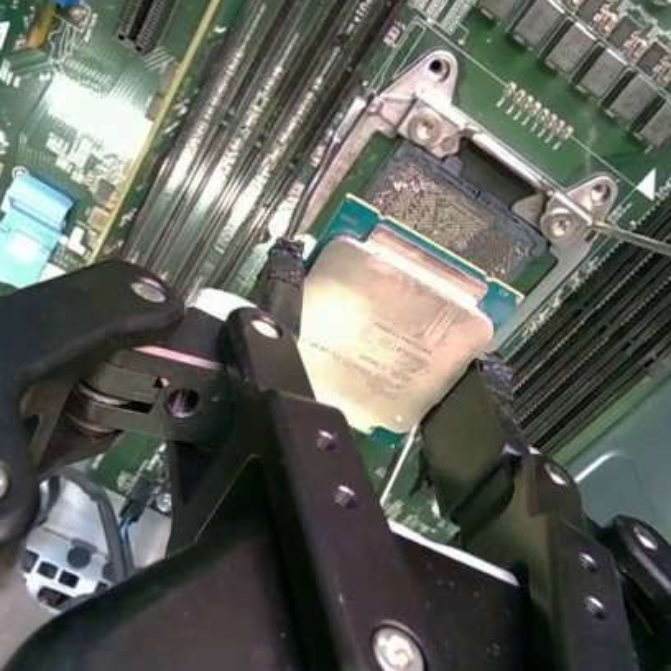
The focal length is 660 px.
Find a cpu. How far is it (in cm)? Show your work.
Location: (403, 314)
Edges: (304, 281), (462, 374)
Apparent span = sqrt((462 - 304)**2 + (374 - 281)**2) = 183 px
Physical span ~ 4.2 cm
Distance = focal length * physical span / apparent span = 660 * 4.2 / 183 = 15.1 cm
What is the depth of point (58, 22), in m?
0.164
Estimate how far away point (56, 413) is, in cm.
9.1
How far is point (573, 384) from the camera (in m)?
0.211
